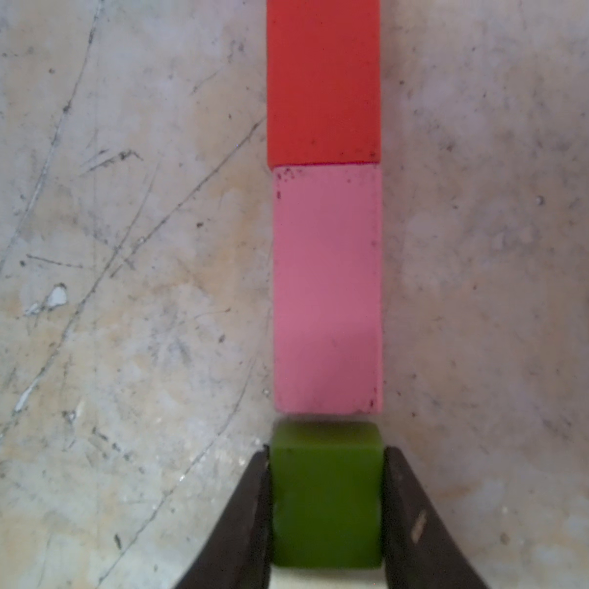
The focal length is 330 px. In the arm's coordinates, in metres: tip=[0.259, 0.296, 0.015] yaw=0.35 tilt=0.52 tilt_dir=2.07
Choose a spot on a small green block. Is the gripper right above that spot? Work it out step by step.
Small green block: at (326, 503)
Going straight down, the gripper lands at: (324, 479)
Offset right in the picture ≈ 0.001 m
Offset up in the picture ≈ -0.003 m
Picture right, in the arm's axes = (cos(yaw), sin(yaw)) = (cos(0.35), sin(0.35)) = (0.939, 0.343)
Picture up, in the arm's axes = (-sin(yaw), cos(yaw)) = (-0.343, 0.939)
Move = offset right × picture right + offset up × picture up = 0.001 × (0.939, 0.343) + (-0.003) × (-0.343, 0.939) = (0.002, -0.002) m
Target = tip + move = (0.259, 0.296) + (0.002, -0.002) = (0.261, 0.294) m
Distance to move = √(0.002² + (-0.002)²) = 0.003 m
Lined up (within 0.02 m)? 0.003 < 0.02, so yes
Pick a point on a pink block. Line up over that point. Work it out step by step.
Pink block: at (329, 288)
Going straight down, the gripper lands at: (324, 479)
Offset right in the picture ≈ 0.002 m
Offset up in the picture ≈ 0.050 m
Picture right, in the arm's axes = (cos(yaw), sin(yaw)) = (cos(0.35), sin(0.35)) = (0.939, 0.343)
Picture up, in the arm's axes = (-sin(yaw), cos(yaw)) = (-0.343, 0.939)
Move = offset right × picture right + offset up × picture up = 0.002 × (0.939, 0.343) + 0.050 × (-0.343, 0.939) = (-0.015, 0.048) m
Target = tip + move = (0.259, 0.296) + (-0.015, 0.048) = (0.244, 0.344) m
Distance to move = √((-0.015)² + 0.048²) = 0.050 m
Lined up already (within 0.02 m)? 0.050 ≥ 0.02, so no
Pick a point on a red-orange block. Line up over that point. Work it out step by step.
Red-orange block: at (324, 82)
Going straight down, the gripper lands at: (324, 479)
Offset right in the picture ≈ 0.000 m
Offset up in the picture ≈ 0.100 m
Picture right, in the arm's axes = (cos(yaw), sin(yaw)) = (cos(0.35), sin(0.35)) = (0.939, 0.343)
Picture up, in the arm's axes = (-sin(yaw), cos(yaw)) = (-0.343, 0.939)
Move = offset right × picture right + offset up × picture up = 0.000 × (0.939, 0.343) + 0.100 × (-0.343, 0.939) = (-0.034, 0.094) m
Target = tip + move = (0.259, 0.296) + (-0.034, 0.094) = (0.225, 0.390) m
Distance to move = √((-0.034)² + 0.094²) = 0.100 m
Lined up already (within 0.02 m)? 0.100 ≥ 0.02, so no
